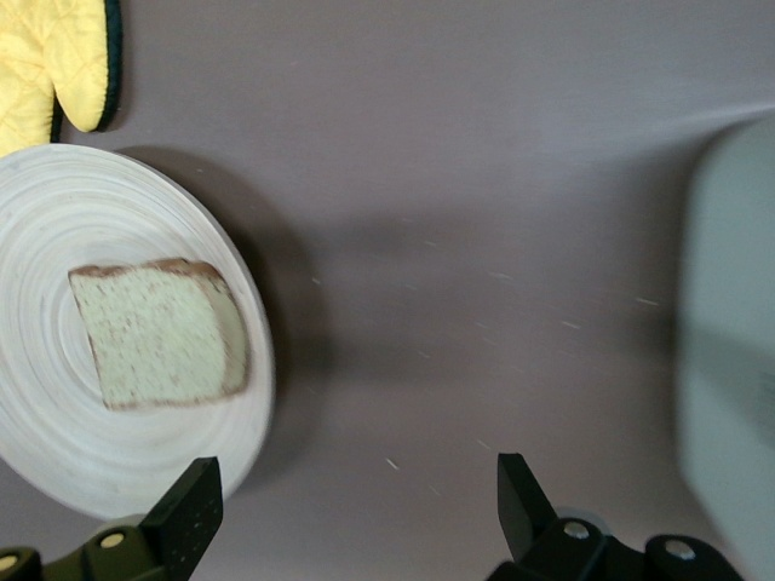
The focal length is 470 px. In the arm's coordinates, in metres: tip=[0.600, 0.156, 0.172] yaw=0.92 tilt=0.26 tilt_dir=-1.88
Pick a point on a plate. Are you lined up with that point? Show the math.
Plate: pixel (79, 206)
Going straight down, the gripper lands at: (434, 326)
Gap right in the image ≈ -0.261 m
Gap up in the image ≈ 0.087 m
Image right, in the arm's axes = (cos(yaw), sin(yaw)) = (cos(0.92), sin(0.92)) = (0.606, 0.796)
Image up, in the arm's axes = (-sin(yaw), cos(yaw)) = (-0.796, 0.606)
Move = gap right × image right + gap up × image up = -0.261 × (0.606, 0.796) + 0.087 × (-0.796, 0.606) = (-0.227, -0.155) m
New position = tip + move = (0.600, 0.156) + (-0.227, -0.155) = (0.373, 0.001) m
Length of the move = √((-0.227)² + (-0.155)²) = 0.275 m
Lined up (within 0.02 m)? 0.275 ≥ 0.02, so no
